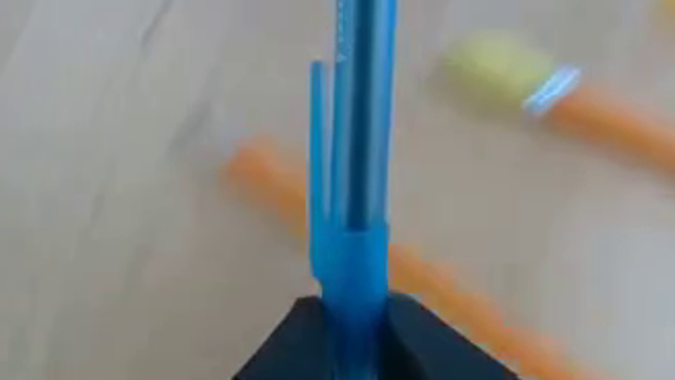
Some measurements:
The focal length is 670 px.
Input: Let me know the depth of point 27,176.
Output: 5.8 in.
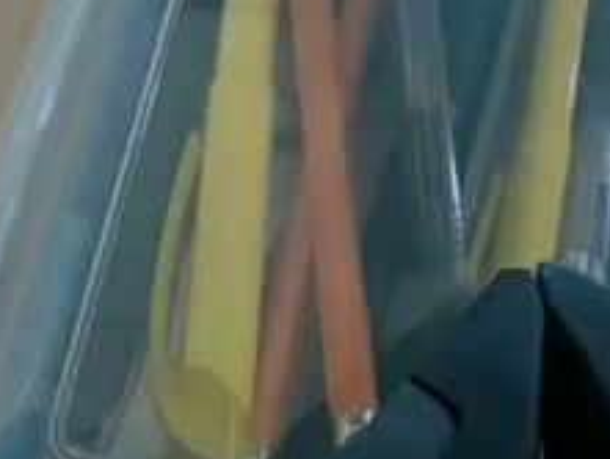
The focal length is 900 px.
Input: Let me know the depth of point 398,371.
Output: 6.1 in.
